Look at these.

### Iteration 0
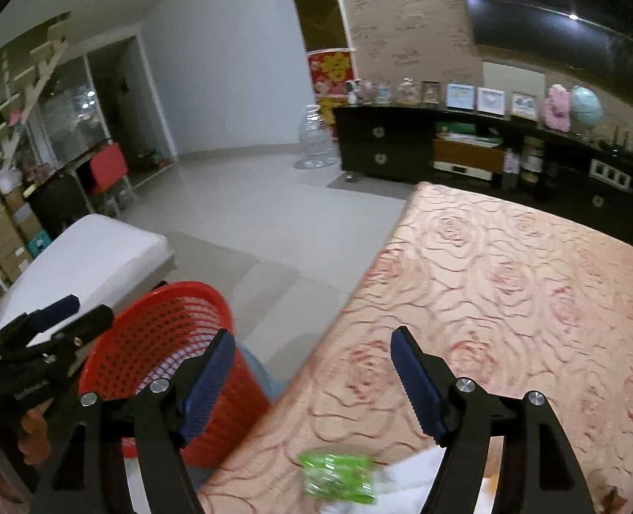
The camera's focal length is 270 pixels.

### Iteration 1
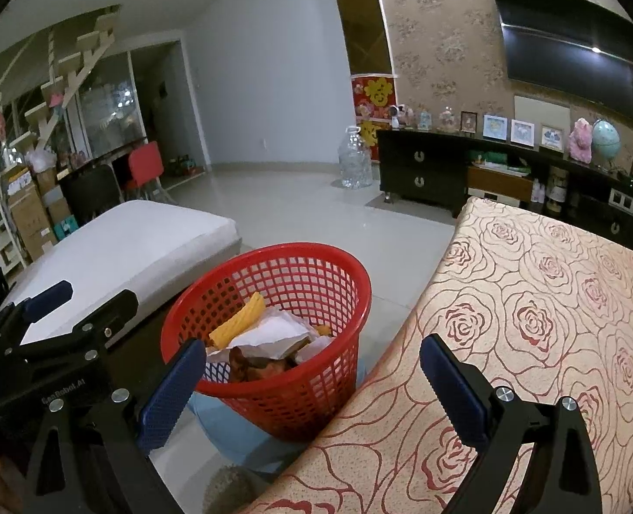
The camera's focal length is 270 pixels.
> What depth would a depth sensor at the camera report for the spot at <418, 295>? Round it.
Close to 88 cm.
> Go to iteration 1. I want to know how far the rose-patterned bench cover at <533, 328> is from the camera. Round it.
The rose-patterned bench cover at <533, 328> sits about 23 cm away.
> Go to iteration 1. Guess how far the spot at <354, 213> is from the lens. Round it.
Looks like 147 cm.
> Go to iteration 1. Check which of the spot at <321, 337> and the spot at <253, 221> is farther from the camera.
Probably the spot at <253, 221>.
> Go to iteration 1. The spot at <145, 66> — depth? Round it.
Depth: 281 cm.
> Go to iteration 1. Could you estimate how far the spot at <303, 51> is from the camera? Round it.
Depth: 173 cm.
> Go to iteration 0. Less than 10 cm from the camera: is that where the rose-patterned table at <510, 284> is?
no
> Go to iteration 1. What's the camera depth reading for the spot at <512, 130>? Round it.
About 91 cm from the camera.
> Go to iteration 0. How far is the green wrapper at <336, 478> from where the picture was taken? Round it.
The green wrapper at <336, 478> sits about 14 cm away.
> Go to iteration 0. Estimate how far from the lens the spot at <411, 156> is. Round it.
Maybe 117 cm.
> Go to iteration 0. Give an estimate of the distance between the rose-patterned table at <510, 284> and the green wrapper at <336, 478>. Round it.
About 29 cm apart.
